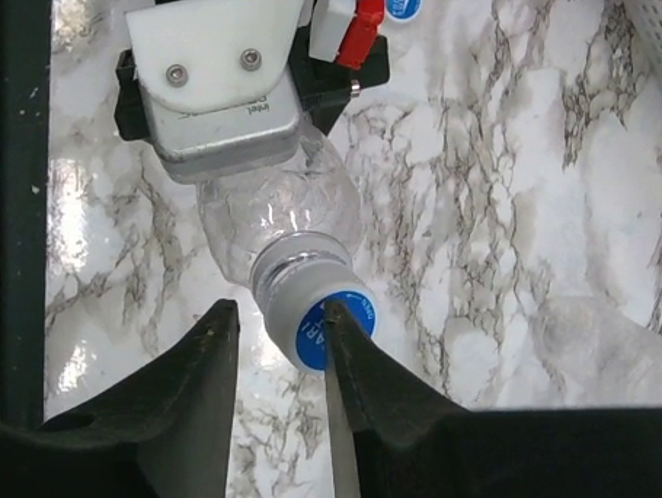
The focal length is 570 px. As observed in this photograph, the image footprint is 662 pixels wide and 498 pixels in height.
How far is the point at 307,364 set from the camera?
16.0 centimetres

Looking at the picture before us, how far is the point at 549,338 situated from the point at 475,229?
121mm

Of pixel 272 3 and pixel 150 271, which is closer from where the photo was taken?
pixel 272 3

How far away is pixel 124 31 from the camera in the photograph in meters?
0.359

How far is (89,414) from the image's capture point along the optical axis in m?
0.077

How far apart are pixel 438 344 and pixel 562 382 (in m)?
0.123

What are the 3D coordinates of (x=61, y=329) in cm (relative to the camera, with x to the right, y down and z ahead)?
(-19.5, 5.8, 40.3)

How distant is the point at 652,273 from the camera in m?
0.489

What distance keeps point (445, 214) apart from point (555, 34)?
152mm

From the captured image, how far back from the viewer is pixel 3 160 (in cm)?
37.1

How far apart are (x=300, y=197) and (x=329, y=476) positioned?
36.4 cm

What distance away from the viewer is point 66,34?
0.353 m

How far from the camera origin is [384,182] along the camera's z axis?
1.382 ft

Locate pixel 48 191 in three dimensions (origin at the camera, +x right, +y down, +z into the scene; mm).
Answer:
(-192, -39, 377)

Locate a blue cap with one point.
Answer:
[314, 329]

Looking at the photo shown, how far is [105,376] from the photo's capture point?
1.375 ft

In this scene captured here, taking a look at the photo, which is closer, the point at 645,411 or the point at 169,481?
the point at 645,411

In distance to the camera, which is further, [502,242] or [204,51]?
[502,242]
